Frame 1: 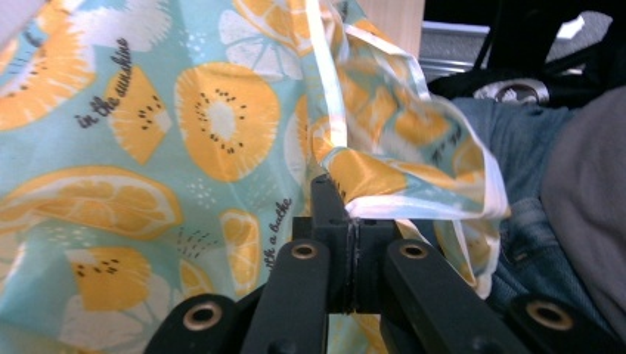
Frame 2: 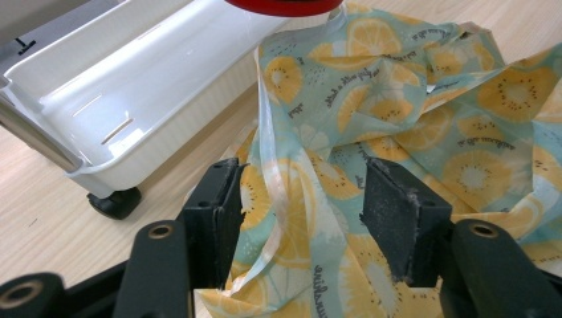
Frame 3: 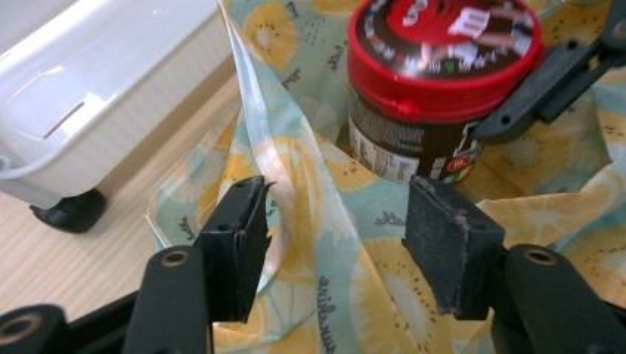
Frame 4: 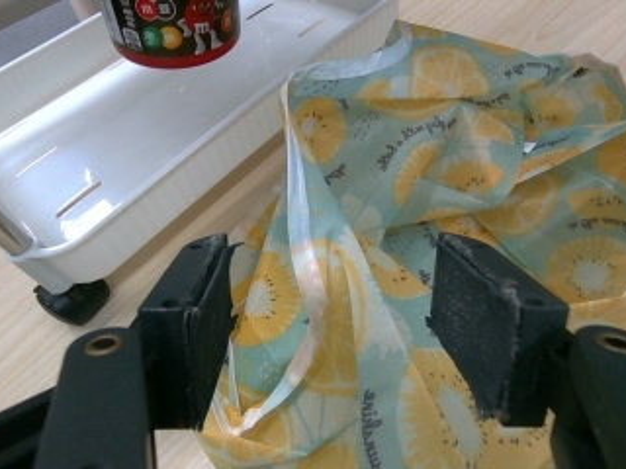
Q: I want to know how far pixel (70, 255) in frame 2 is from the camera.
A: ~0.243 meters
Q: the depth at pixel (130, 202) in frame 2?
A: ~0.249 meters
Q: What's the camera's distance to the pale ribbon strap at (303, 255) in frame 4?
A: ~0.131 meters
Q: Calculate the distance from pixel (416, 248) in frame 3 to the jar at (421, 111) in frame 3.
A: ~0.049 meters
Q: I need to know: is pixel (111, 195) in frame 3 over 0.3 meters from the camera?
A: no
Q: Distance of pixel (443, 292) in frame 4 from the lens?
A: ~0.106 meters
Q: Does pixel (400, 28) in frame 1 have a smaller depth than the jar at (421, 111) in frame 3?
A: no
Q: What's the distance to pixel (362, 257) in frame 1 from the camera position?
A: ~0.083 meters
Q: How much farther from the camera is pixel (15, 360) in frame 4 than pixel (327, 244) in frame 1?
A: 0.165 meters
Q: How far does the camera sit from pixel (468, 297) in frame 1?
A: ~0.057 meters
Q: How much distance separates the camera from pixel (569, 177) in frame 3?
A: ~0.177 meters
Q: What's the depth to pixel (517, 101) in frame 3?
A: ~0.108 meters
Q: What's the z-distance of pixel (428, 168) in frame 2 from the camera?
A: ~0.239 meters
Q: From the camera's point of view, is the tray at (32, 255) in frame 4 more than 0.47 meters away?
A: no
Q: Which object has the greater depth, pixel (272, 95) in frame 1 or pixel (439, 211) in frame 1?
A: pixel (272, 95) in frame 1
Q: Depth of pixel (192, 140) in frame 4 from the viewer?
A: ~0.315 meters
